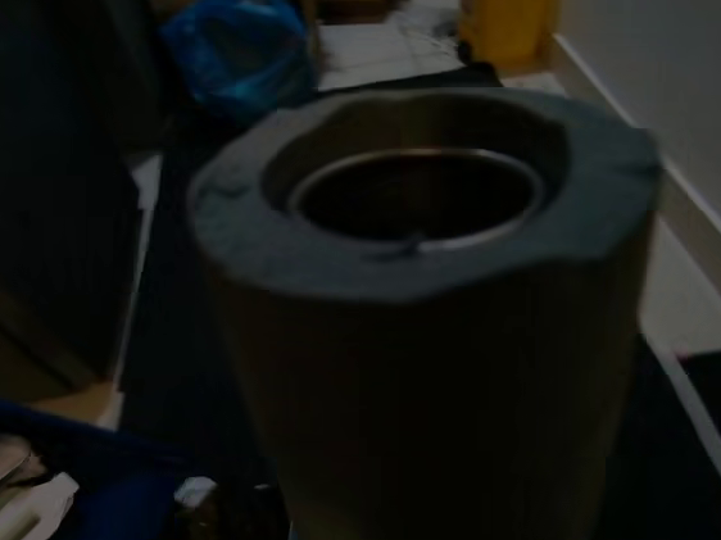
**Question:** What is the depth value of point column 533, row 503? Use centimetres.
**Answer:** About 7.0 centimetres

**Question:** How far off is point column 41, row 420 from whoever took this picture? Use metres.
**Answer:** About 0.525 metres

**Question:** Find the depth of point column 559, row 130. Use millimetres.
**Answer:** About 75 millimetres

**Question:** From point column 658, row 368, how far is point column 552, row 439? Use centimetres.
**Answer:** About 86.7 centimetres

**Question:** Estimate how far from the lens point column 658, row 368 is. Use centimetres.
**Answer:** About 80.3 centimetres

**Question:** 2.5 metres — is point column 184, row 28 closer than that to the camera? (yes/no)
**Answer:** Yes

